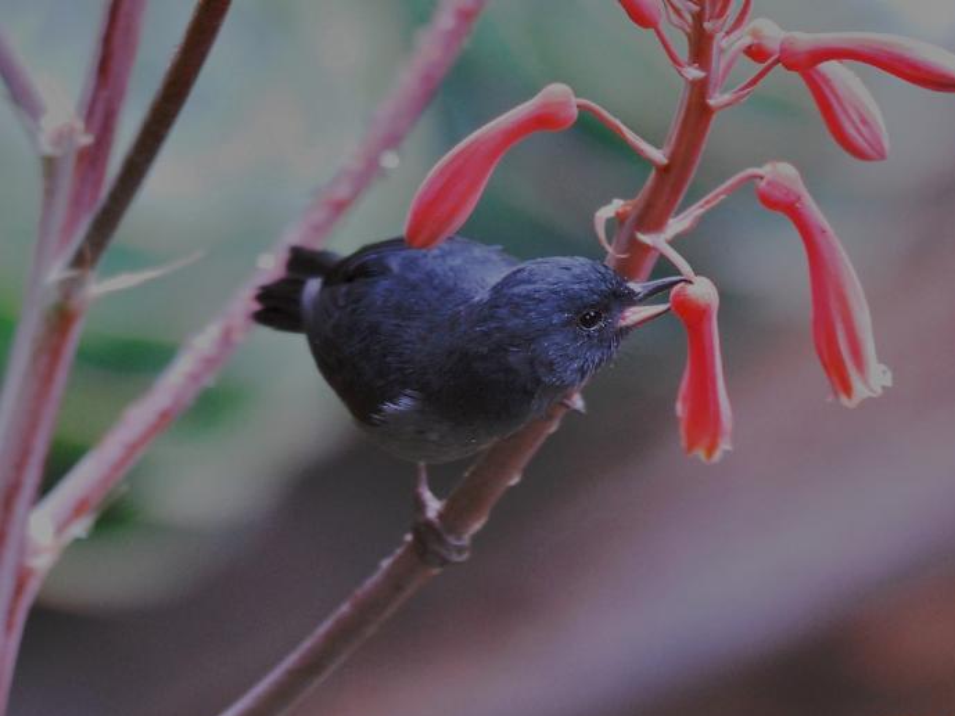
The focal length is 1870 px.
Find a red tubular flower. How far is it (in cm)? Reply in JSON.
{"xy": [829, 290], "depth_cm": 31.3}
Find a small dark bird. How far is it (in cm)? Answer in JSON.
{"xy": [453, 337], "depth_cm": 40.3}
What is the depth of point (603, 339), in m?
0.368
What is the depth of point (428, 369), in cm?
41.0
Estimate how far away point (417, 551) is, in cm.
33.9
